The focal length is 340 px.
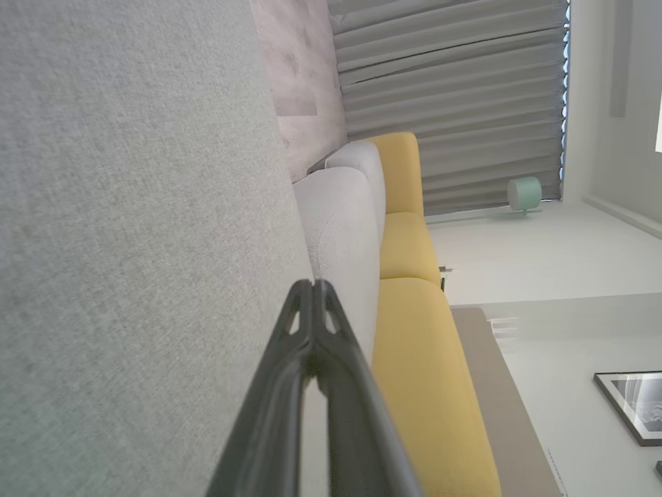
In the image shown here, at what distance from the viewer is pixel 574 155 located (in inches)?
131.20

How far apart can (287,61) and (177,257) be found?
5.946ft

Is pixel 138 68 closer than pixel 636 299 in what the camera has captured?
Yes

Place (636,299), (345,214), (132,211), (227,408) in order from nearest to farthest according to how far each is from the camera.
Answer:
(132,211), (227,408), (345,214), (636,299)

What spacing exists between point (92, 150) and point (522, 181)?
11.392 ft

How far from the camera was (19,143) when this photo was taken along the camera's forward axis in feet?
0.351

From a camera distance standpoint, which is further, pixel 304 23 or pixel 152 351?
pixel 304 23

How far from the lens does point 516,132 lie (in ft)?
11.059

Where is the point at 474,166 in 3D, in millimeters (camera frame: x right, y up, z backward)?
(1455, 837, -3535)

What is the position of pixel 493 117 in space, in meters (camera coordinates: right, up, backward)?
(1.557, 1.258, -3.357)

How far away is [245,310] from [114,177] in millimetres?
126

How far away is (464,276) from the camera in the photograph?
2326 mm

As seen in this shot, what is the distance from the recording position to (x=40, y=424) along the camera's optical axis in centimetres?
10.2

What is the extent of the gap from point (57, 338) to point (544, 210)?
3876mm

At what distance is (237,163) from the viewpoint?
0.845 feet

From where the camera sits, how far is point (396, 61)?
3.305 metres

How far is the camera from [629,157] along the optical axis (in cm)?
284.2

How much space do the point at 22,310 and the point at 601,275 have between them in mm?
2595

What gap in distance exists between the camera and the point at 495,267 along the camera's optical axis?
93.45 inches

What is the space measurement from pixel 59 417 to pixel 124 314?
1.75 inches

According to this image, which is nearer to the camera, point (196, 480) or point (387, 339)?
point (196, 480)

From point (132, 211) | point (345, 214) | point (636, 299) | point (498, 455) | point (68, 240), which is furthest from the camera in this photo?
point (636, 299)

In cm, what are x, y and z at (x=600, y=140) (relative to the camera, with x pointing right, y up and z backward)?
(248.6, 99.6, -320.6)
